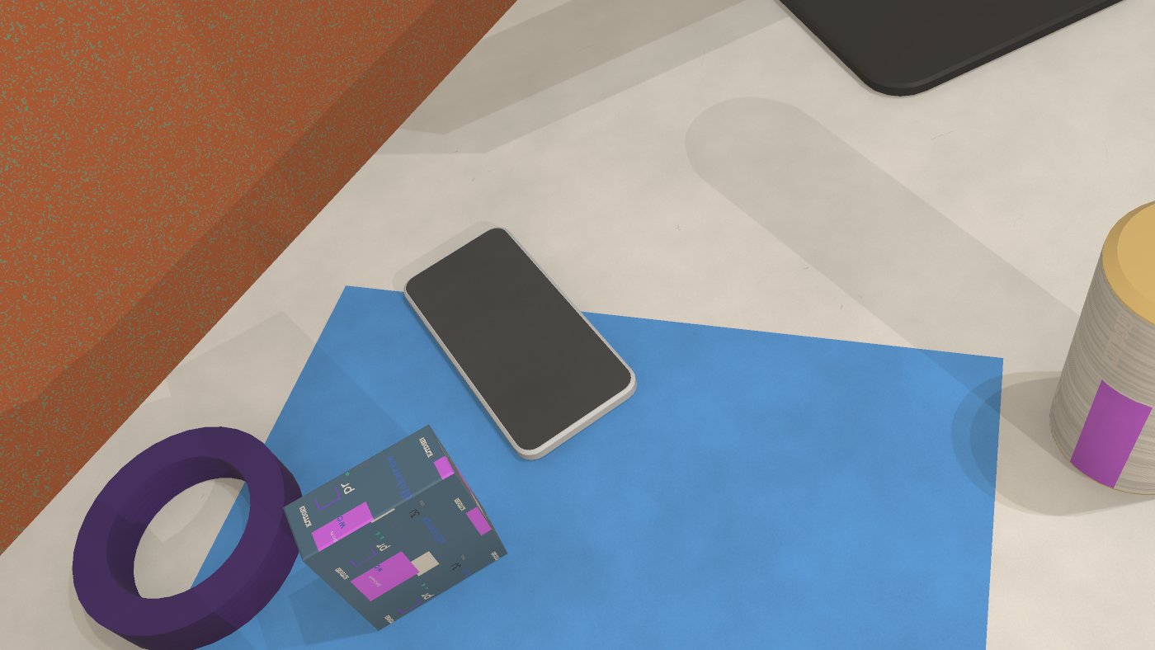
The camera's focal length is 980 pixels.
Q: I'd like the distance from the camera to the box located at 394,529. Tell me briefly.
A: Its depth is about 40.7 centimeters.
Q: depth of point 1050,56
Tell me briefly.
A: Close to 58.2 centimeters.
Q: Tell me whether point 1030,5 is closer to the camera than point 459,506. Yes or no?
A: No.
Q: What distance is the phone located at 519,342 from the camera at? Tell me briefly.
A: The phone located at 519,342 sits about 52.8 centimeters away.
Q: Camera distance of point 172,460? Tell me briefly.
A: Its depth is about 51.1 centimeters.
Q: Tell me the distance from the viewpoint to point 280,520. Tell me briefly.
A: It's about 47.5 centimeters away.
